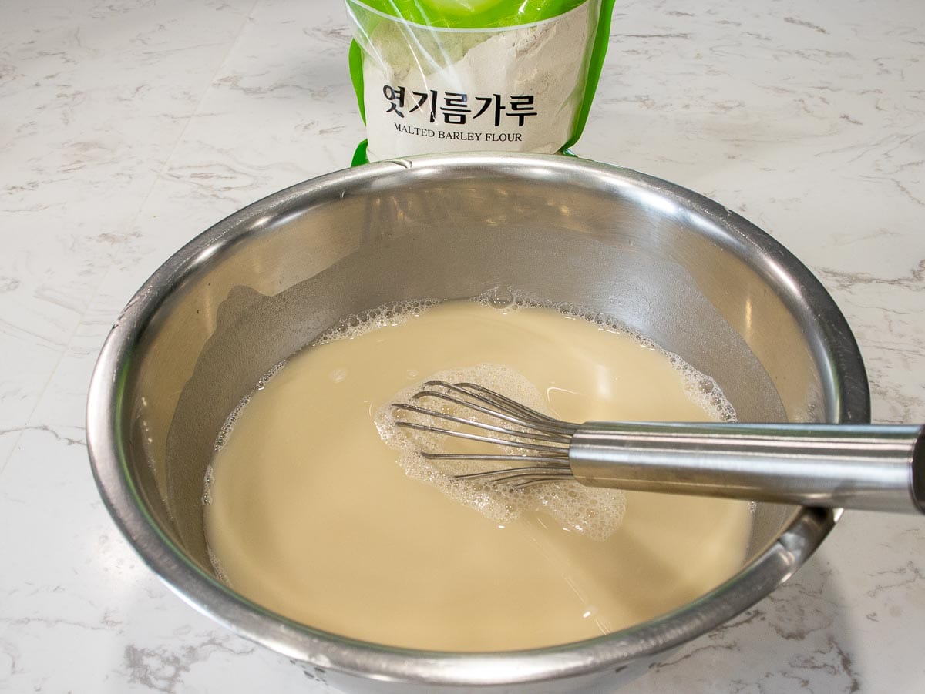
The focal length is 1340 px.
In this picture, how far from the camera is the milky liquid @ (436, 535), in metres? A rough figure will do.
0.52m
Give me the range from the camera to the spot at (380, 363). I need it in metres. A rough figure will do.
0.60m
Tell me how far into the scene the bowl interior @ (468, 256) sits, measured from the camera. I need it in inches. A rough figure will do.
24in
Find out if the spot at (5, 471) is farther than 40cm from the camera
yep
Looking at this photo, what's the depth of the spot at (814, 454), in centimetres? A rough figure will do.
42cm
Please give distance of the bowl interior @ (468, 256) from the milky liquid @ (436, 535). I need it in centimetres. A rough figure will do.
14cm
